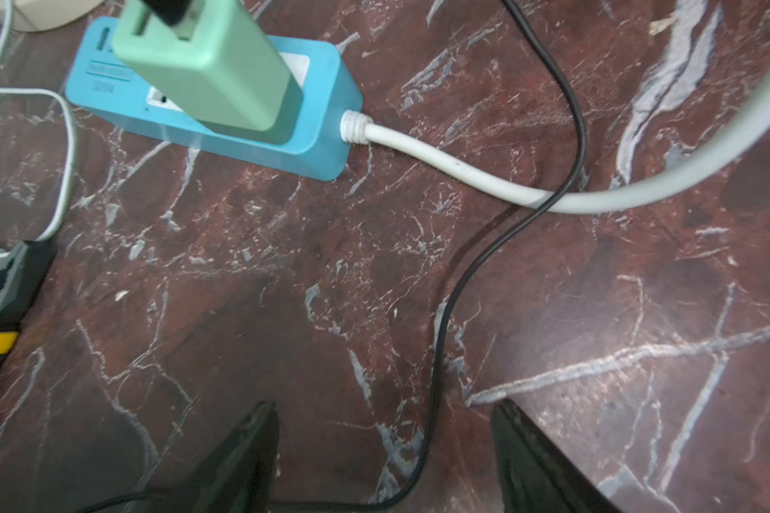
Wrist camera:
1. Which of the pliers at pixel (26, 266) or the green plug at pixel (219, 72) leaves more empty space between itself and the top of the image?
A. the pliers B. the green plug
A
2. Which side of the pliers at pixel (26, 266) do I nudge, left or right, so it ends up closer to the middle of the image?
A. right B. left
B
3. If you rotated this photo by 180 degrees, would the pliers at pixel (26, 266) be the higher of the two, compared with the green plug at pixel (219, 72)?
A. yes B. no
A
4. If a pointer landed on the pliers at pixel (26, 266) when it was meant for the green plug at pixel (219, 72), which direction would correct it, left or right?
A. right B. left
A
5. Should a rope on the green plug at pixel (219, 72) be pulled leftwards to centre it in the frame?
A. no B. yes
A
